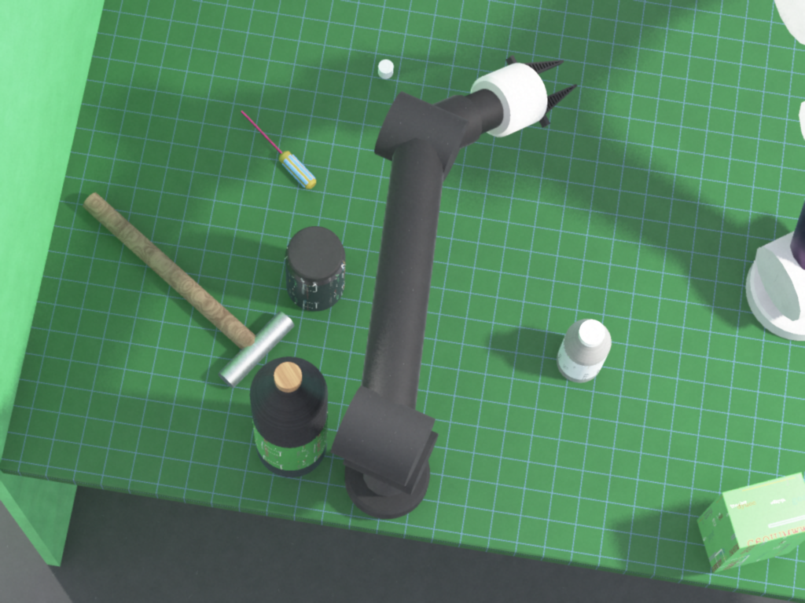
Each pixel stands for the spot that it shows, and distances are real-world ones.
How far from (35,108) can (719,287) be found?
88.7 cm

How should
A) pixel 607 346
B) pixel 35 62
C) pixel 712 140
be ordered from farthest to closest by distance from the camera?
pixel 712 140, pixel 607 346, pixel 35 62

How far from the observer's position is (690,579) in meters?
2.44

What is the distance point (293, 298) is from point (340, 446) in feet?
1.48

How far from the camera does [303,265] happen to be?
2406mm

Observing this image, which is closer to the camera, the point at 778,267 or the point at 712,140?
the point at 778,267

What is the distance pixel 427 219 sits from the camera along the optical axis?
2235mm

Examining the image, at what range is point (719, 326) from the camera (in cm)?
254.0

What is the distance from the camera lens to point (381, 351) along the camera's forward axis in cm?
213.9

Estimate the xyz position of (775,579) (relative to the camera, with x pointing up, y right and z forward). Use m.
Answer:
(-0.339, 0.455, 2.444)

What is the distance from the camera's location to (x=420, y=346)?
2164mm

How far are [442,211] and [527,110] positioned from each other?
0.781 feet

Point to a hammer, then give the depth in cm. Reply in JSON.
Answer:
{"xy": [196, 295], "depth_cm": 249.8}

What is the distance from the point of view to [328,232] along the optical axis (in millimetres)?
2420

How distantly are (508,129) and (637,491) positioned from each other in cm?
47.7

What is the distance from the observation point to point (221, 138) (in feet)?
8.50

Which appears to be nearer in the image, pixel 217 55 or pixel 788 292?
pixel 788 292

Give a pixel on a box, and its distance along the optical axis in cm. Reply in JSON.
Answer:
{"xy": [755, 522], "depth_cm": 230.0}

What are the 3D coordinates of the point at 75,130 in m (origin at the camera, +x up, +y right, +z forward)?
(0.221, -0.423, 2.585)
